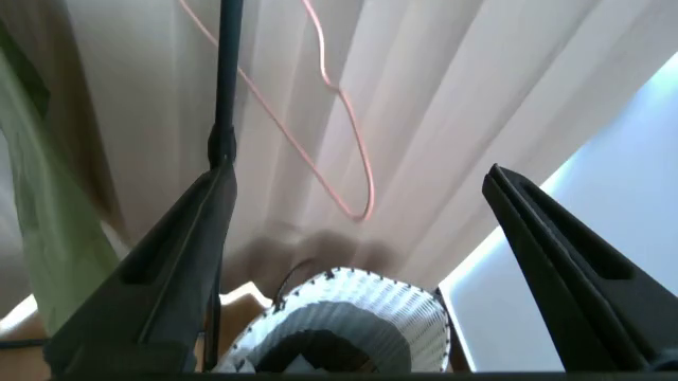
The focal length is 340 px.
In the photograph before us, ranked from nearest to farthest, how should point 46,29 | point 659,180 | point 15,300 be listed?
1. point 46,29
2. point 659,180
3. point 15,300

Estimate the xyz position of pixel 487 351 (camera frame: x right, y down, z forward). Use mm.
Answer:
(475, 512, 1072)

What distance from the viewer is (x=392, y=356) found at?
892 mm

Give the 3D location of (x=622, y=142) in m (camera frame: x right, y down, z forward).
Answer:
(0.602, -0.103, 0.712)

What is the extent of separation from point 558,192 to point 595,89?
0.28 meters

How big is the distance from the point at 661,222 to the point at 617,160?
0.15 meters

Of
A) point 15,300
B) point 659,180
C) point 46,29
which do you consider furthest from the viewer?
point 15,300

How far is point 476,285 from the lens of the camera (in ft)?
3.69

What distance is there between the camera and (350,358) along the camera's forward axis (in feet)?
3.29

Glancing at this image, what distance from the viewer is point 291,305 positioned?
738mm

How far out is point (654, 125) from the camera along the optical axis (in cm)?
66.1

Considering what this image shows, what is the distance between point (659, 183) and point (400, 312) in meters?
0.60

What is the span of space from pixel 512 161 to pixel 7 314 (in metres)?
1.36

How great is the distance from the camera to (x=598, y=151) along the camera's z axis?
0.76 metres

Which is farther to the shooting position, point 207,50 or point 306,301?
point 306,301

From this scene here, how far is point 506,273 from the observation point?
1007 mm

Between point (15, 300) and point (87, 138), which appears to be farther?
point (15, 300)

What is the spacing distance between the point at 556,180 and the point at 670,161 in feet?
0.75

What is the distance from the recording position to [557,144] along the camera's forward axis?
766 mm

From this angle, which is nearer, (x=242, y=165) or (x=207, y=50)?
(x=207, y=50)

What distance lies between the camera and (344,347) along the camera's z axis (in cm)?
100.4

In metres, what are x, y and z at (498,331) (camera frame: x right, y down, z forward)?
(0.490, 0.431, 1.032)

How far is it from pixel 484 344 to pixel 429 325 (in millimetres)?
427
